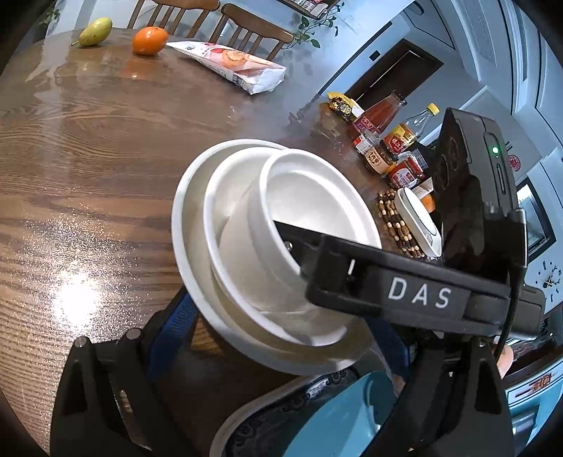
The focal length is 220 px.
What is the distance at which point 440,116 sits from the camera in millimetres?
1821

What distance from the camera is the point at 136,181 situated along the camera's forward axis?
4.94 inches

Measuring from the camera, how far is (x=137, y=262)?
104 mm

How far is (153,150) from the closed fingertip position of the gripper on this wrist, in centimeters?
14.6

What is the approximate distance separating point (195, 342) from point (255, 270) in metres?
0.063

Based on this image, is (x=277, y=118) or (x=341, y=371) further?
(x=277, y=118)

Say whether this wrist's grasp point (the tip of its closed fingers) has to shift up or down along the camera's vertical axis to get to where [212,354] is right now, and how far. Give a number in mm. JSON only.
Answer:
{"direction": "down", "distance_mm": 36}

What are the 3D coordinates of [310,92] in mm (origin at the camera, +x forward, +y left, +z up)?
(572, -87, 429)

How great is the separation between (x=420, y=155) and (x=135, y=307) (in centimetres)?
71.5

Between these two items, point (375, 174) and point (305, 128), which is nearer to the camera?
point (305, 128)

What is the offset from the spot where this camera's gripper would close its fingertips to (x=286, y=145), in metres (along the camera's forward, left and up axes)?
(0.146, -0.005, 0.148)

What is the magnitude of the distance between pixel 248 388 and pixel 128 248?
0.110 metres

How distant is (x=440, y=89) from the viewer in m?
1.736

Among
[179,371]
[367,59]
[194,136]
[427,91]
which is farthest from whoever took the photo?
[367,59]

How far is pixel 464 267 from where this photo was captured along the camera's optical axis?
66mm

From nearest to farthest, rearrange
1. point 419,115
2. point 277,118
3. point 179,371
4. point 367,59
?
point 179,371, point 277,118, point 419,115, point 367,59

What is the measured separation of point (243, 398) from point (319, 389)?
0.052m

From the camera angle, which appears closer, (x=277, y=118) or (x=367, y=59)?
(x=277, y=118)

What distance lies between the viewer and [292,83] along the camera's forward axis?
517mm

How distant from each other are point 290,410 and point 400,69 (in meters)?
3.766

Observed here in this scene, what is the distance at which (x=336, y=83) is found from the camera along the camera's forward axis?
108.85 inches

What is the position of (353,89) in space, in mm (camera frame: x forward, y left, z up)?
(2867, -1162, 2298)

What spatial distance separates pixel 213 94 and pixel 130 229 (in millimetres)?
231

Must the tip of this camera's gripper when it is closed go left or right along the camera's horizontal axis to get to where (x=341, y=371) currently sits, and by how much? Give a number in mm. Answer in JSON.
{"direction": "right", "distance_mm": 44}

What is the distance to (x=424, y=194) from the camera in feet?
1.334

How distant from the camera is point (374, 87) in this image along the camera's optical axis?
2.684 m

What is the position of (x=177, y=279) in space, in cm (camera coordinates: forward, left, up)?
(11.5, 6.2, -2.9)
